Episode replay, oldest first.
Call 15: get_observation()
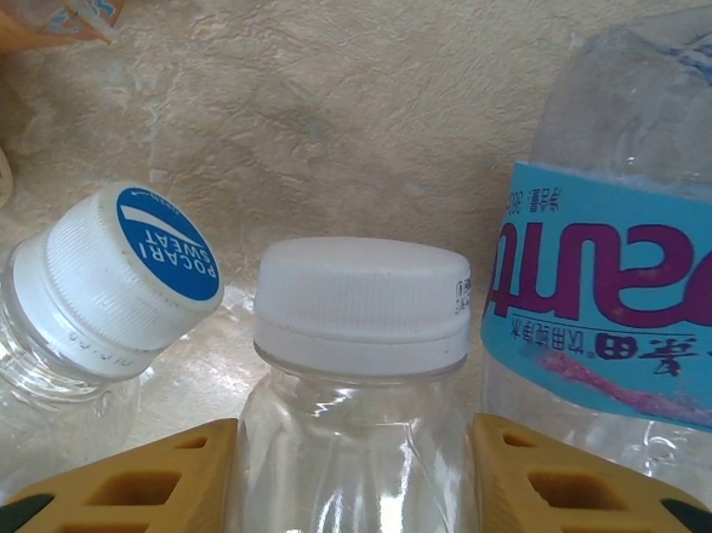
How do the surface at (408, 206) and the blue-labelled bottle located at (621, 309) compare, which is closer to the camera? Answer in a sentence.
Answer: The blue-labelled bottle located at (621, 309) is nearer.
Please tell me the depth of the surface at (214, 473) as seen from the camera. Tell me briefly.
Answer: 0.072 m from the camera.
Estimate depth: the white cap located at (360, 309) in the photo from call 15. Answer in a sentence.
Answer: The white cap located at (360, 309) in the photo from call 15 sits about 0.073 m away.
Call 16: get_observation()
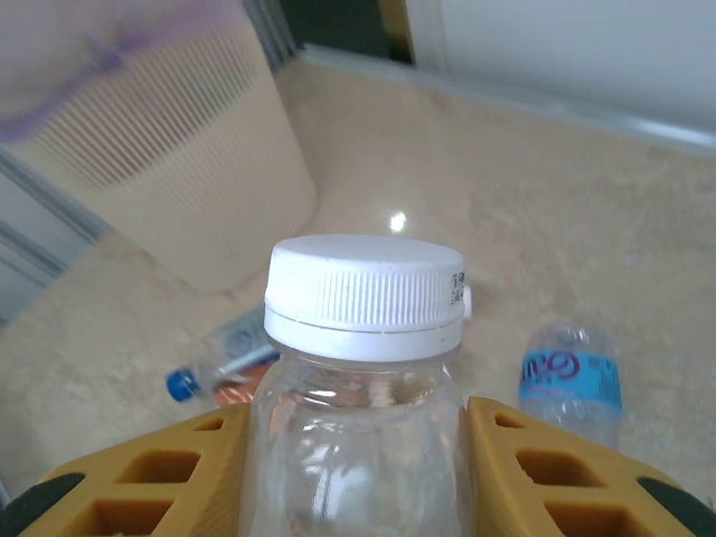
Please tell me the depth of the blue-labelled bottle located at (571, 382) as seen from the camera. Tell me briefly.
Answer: Somewhere near 0.325 m.
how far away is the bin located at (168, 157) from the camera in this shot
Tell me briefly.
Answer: Maybe 0.367 m.
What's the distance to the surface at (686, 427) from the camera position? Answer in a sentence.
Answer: That's 0.335 m.
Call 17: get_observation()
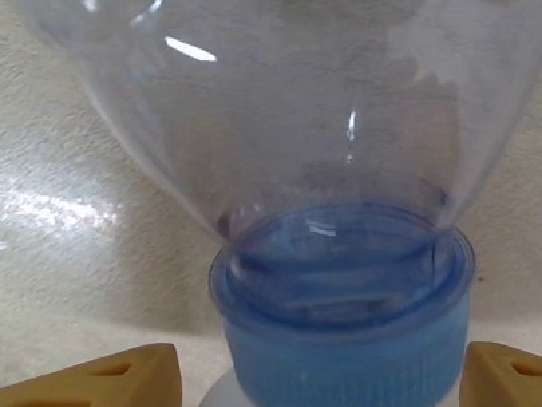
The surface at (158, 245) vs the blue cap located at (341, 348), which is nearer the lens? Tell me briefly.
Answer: Looks like the blue cap located at (341, 348).
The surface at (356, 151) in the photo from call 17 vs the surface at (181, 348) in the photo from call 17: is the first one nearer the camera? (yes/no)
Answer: yes
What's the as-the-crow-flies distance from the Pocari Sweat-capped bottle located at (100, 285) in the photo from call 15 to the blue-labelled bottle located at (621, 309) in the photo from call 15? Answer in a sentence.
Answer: They're about 0.082 m apart.
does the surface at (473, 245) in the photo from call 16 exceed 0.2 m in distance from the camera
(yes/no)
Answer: yes
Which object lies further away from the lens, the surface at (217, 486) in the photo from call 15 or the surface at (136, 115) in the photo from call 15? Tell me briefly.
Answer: Farther: the surface at (136, 115) in the photo from call 15
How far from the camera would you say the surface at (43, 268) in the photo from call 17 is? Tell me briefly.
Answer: Estimated at 0.103 m.
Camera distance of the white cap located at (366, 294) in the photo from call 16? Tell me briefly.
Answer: 0.072 m.
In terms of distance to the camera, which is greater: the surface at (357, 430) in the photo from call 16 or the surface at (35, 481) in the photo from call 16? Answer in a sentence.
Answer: The surface at (35, 481) in the photo from call 16 is more distant.
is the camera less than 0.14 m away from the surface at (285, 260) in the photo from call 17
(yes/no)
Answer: yes
